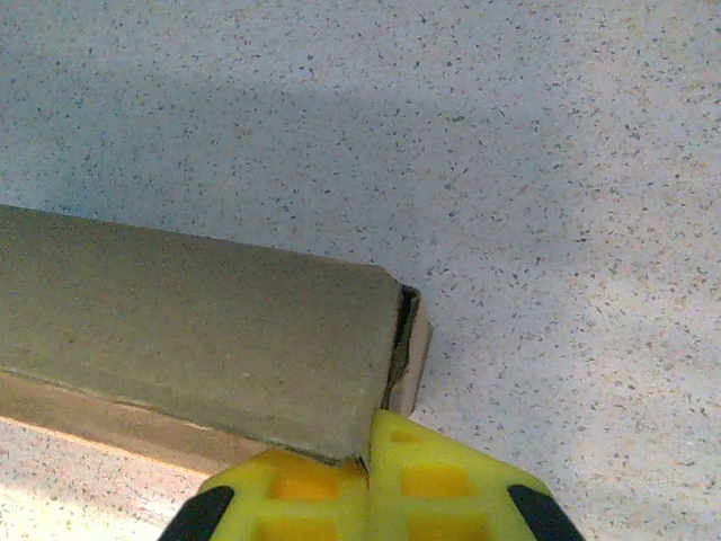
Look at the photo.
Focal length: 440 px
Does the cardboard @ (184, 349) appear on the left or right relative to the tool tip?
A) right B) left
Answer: B
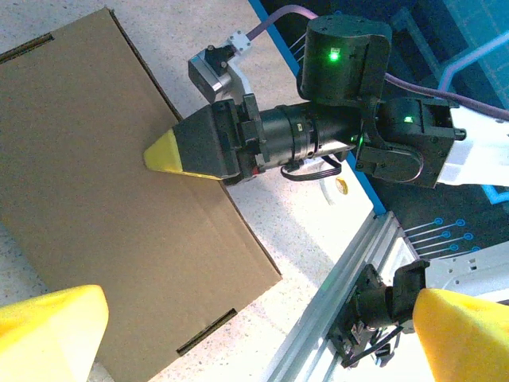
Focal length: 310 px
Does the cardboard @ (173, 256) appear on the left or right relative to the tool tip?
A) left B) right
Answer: A
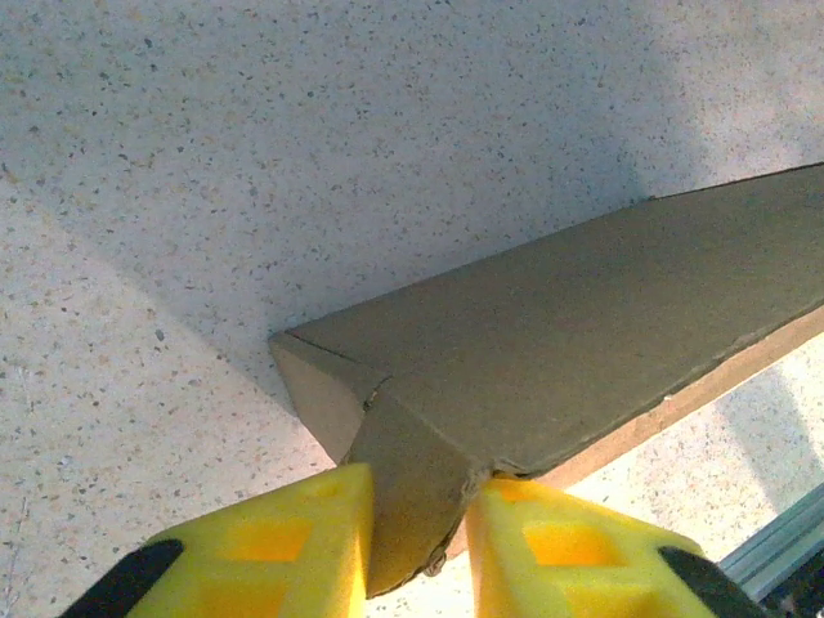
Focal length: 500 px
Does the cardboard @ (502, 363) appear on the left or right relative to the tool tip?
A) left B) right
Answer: B
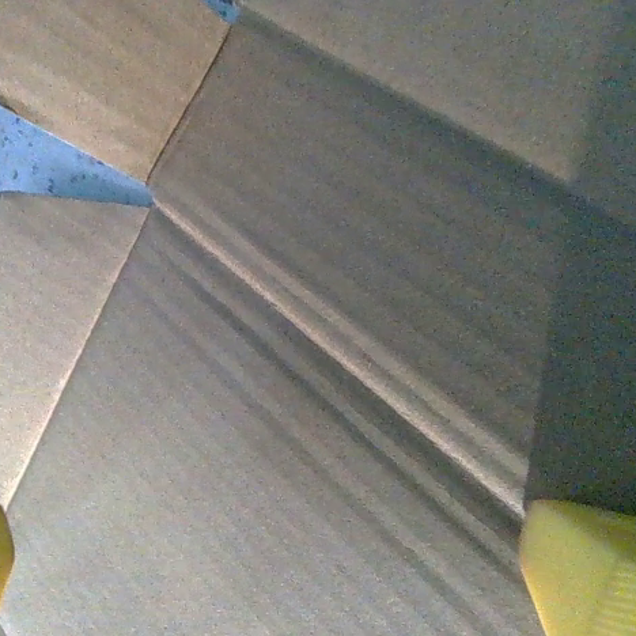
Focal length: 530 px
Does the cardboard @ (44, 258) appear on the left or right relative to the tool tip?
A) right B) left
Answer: B
